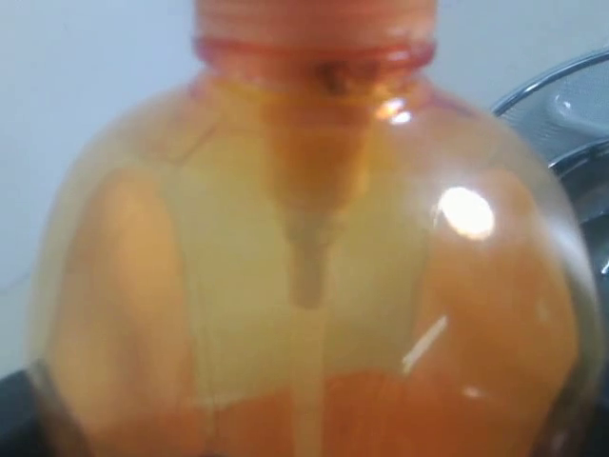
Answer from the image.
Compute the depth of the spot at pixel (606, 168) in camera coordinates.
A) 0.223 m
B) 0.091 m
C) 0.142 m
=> A
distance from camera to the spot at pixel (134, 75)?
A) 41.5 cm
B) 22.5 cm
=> A
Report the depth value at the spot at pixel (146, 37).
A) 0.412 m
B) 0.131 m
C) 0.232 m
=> A
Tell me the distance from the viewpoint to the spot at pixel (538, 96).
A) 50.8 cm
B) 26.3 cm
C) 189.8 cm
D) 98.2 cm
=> B
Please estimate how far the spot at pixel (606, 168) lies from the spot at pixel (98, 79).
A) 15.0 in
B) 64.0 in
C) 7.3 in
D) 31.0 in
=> A
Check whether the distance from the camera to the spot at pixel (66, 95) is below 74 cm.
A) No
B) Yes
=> B
